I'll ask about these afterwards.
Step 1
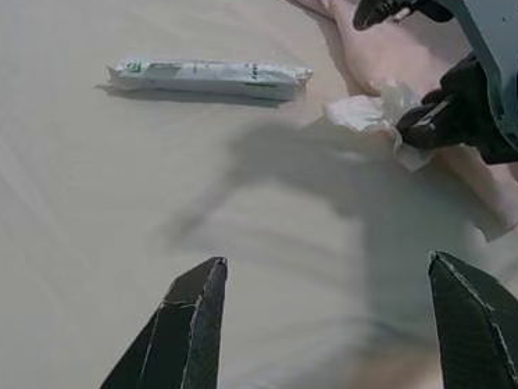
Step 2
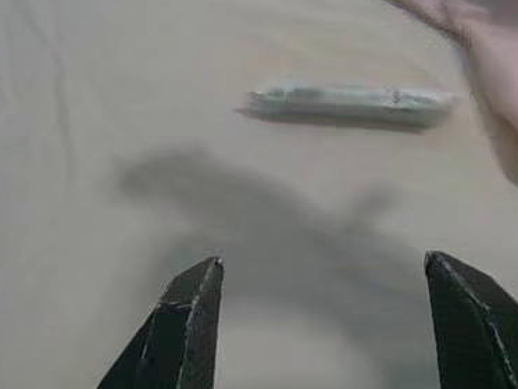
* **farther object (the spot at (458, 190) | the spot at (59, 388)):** spot at (458, 190)
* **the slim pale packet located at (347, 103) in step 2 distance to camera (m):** 0.41
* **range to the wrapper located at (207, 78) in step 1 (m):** 0.41
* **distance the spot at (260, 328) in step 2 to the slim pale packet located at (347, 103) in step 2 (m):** 0.19
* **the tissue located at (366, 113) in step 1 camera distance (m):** 0.39
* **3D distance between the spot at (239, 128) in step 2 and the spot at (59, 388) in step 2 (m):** 0.22
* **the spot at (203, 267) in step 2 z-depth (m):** 0.11
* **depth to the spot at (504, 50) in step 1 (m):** 0.28
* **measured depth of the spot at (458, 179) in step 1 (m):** 0.37
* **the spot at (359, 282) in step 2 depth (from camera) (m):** 0.31
